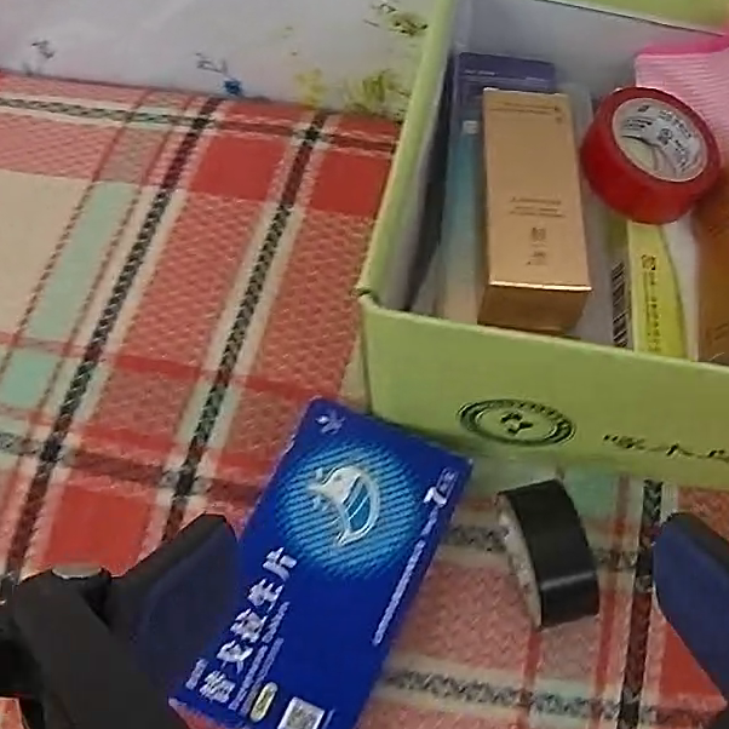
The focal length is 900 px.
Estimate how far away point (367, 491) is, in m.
0.274
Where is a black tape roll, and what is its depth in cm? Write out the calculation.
Position in the image: (541, 531)
Edges: (525, 486), (572, 621)
Size in the image = sqrt((572 - 525)^2 + (621 - 486)^2) = 143 px
True size ≈ 4.4 cm
Depth = focal length * true size / size in the image = 900 * 4.4 / 143 = 27.7 cm
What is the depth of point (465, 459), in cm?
28.1
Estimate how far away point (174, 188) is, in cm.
35.3
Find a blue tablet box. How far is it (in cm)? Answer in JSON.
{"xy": [346, 526], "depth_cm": 26.8}
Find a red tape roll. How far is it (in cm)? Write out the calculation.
Position in the image: (649, 154)
Edges: (597, 108), (695, 200)
Size in the image = sqrt((695 - 597)^2 + (200 - 108)^2) = 134 px
True size ≈ 4.5 cm
Depth = focal length * true size / size in the image = 900 * 4.5 / 134 = 30.2 cm
